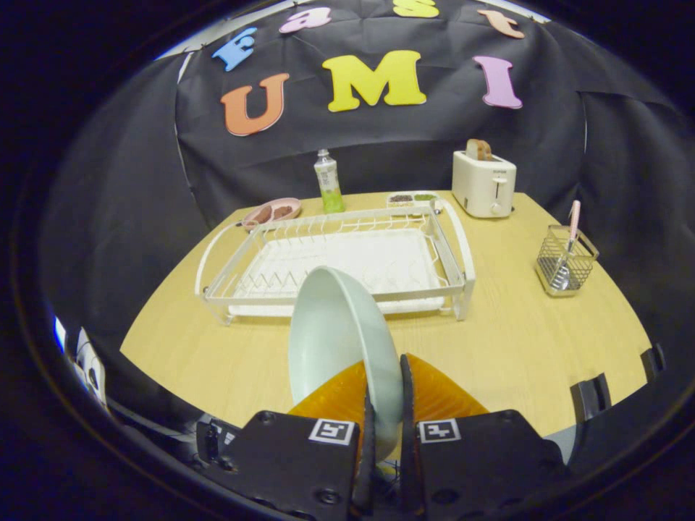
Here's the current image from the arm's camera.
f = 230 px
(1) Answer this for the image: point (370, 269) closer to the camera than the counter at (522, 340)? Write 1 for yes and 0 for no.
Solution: 0
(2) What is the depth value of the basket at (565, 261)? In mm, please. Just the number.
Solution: 253
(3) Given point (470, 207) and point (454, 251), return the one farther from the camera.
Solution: point (470, 207)
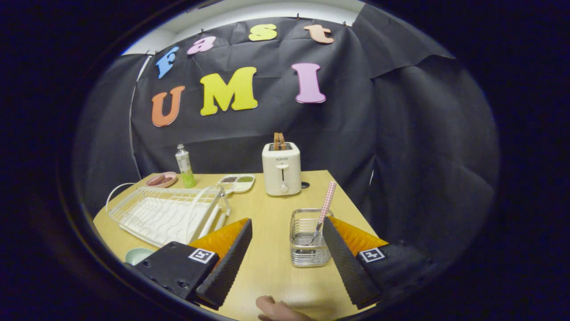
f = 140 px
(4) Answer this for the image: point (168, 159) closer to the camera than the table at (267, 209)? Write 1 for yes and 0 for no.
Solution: 0
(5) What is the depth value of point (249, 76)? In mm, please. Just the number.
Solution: 613
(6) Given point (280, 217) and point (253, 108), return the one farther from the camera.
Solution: point (253, 108)
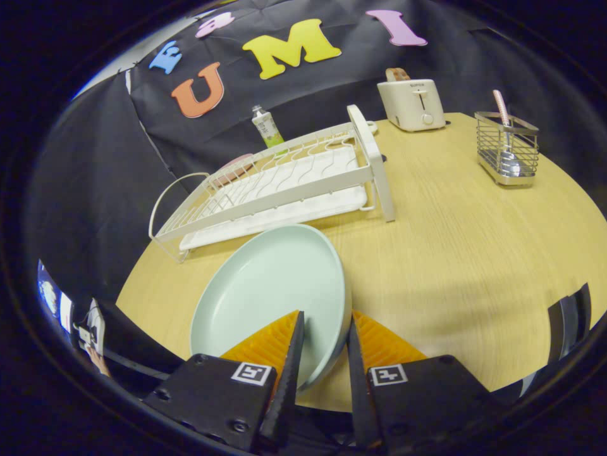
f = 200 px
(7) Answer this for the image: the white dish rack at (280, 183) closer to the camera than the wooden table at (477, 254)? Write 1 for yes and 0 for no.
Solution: 0
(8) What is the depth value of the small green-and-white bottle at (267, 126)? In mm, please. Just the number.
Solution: 550
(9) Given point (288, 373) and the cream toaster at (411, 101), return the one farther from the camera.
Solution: cream toaster at (411, 101)
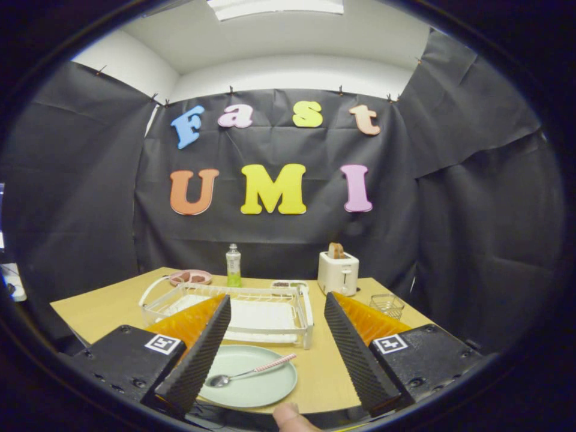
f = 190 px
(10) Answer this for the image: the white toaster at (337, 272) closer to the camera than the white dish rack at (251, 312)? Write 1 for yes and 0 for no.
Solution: 0
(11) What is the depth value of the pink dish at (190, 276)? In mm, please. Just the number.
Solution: 793
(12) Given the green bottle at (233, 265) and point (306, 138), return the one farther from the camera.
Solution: point (306, 138)
